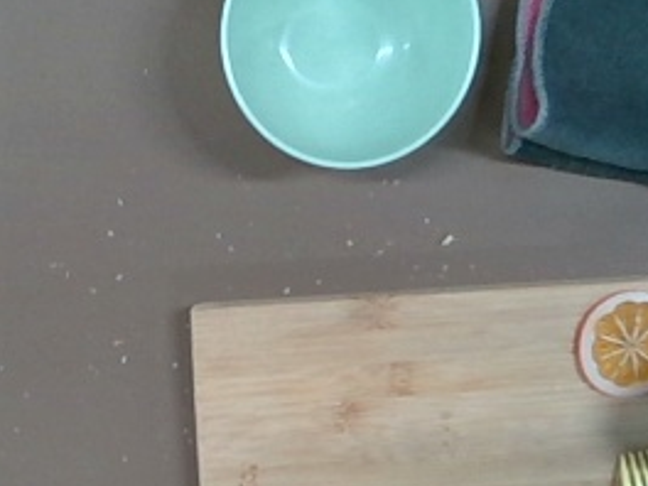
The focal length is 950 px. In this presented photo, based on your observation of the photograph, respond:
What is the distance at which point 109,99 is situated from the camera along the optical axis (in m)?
0.483

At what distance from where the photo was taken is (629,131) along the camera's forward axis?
0.498 m

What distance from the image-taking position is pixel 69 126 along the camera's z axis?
1.579ft

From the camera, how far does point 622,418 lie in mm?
536

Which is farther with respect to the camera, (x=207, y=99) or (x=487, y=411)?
(x=487, y=411)

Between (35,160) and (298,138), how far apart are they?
0.138 meters

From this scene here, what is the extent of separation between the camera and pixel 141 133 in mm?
488

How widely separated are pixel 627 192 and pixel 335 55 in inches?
6.93

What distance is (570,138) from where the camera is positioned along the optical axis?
48.4 cm

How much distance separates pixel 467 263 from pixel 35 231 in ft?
0.757

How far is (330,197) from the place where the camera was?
0.508 meters

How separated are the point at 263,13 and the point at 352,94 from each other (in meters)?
0.060

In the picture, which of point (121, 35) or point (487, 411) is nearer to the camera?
point (121, 35)

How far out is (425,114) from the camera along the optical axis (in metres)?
0.463

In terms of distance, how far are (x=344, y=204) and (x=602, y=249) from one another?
0.143 metres

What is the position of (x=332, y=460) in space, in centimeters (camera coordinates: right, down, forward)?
(0.4, 11.7, 51.2)

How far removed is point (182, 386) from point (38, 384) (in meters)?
0.078

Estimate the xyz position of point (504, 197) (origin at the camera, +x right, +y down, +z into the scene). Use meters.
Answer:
(0.094, -0.024, 0.523)

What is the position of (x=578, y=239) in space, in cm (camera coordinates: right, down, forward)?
(13.4, -0.1, 53.3)

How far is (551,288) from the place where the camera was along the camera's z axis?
522 millimetres
